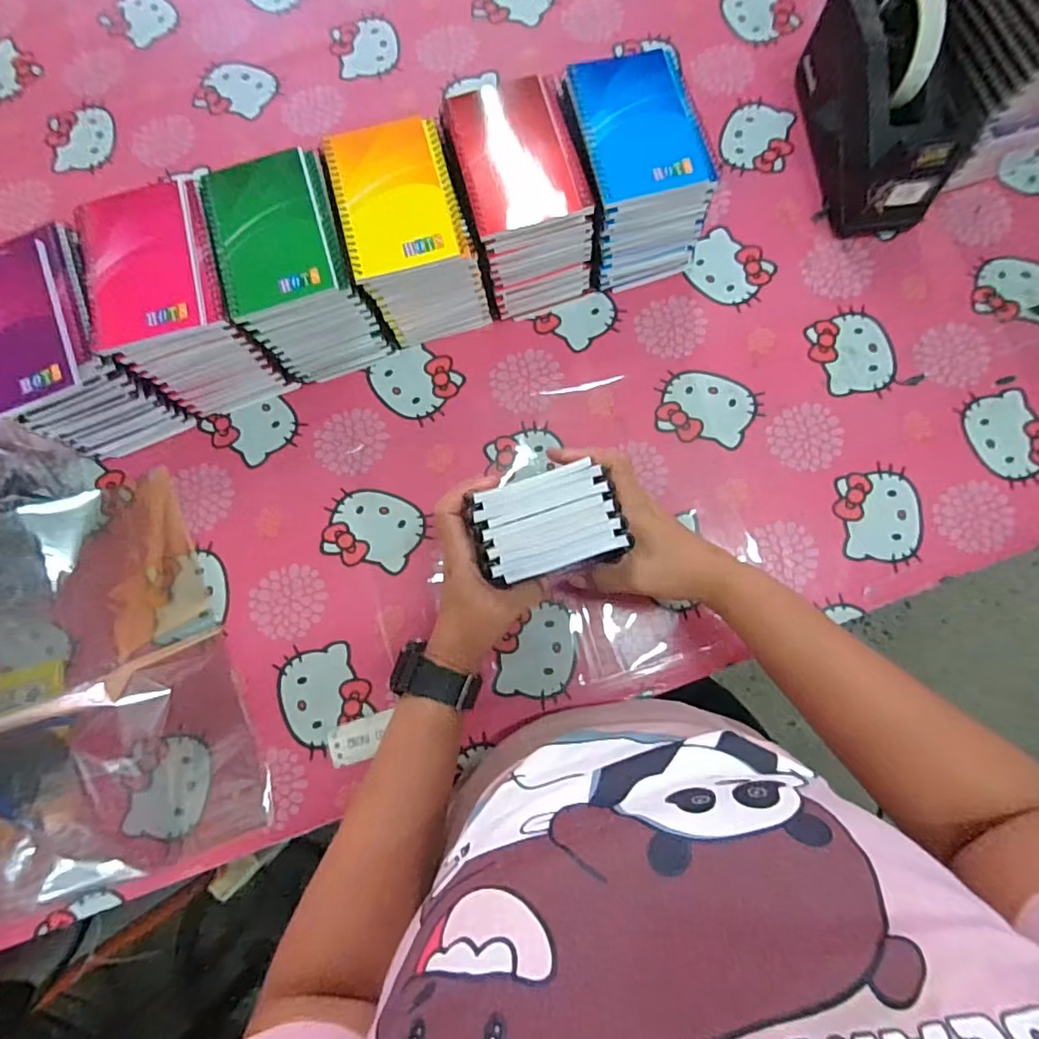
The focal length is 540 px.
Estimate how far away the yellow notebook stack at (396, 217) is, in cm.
47.0
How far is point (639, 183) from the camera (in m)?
0.426
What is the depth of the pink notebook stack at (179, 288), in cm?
46.3
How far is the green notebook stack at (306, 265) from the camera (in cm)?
46.8
